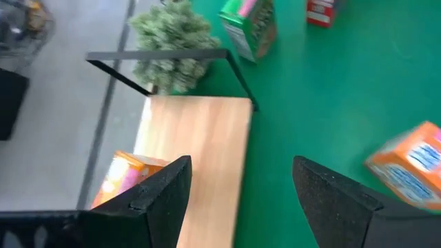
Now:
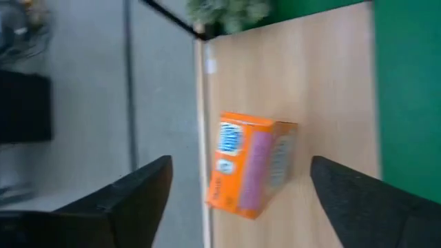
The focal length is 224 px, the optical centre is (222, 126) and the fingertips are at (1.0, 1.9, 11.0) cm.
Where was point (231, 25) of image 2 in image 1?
[164, 90]
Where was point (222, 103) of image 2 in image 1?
[148, 143]
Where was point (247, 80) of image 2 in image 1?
[167, 131]
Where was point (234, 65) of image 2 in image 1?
[162, 117]
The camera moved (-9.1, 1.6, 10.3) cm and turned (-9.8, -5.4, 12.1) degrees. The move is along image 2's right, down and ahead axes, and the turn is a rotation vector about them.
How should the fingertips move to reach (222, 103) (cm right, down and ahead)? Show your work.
In image 1: (148, 143)
Lens distortion: small
Without the rotation = (148, 143) rotated by (9.8, 5.4, -12.1) degrees = (172, 117)
Parallax in x = 172 - 222 = -50 px
Pixels from centre = 172 - 222 = -50 px
Depth = (focal length · move right - pixels from centre · move ahead) / parallax = (224 · (-9.1) - (-50) · 10.3) / (-50) = (-2038.4 - (-515)) / (-50) = -1523.4 / (-50) = 30.5 cm
Right of the camera = (x - centre x) · depth / focal length = (222 - 222) · 30.5 / 224 = 0.0 cm
Down from the camera = (y - centre y) · depth / focal length = (103 - 126) · 30.5 / 224 = -3.1 cm
From the fingertips = (right, down, depth) - fingertips = (0.0, -3.1, 30.5) - (1.0, 1.9, 11.0) = (-1.0, -5.0, 19.5) cm
Between the fingers? no
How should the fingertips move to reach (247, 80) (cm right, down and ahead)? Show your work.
In image 1: (167, 131)
Lens distortion: small
Without the rotation = (167, 131) rotated by (9.8, 5.4, -12.1) degrees = (187, 102)
Parallax in x = 187 - 247 = -60 px
Pixels from centre = 187 - 222 = -35 px
Depth = (focal length · move right - pixels from centre · move ahead) / parallax = (224 · (-9.1) - (-35) · 10.3) / (-60) = (-2038.4 - (-360.5)) / (-60) = -1677.9 / (-60) = 28.0 cm
Right of the camera = (x - centre x) · depth / focal length = (247 - 222) · 28.0 / 224 = 3.1 cm
Down from the camera = (y - centre y) · depth / focal length = (80 - 126) · 28.0 / 224 = -5.8 cm
From the fingertips = (right, down, depth) - fingertips = (3.1, -5.8, 28.0) - (1.0, 1.9, 11.0) = (2.1, -7.7, 17.0) cm
Between the fingers? no
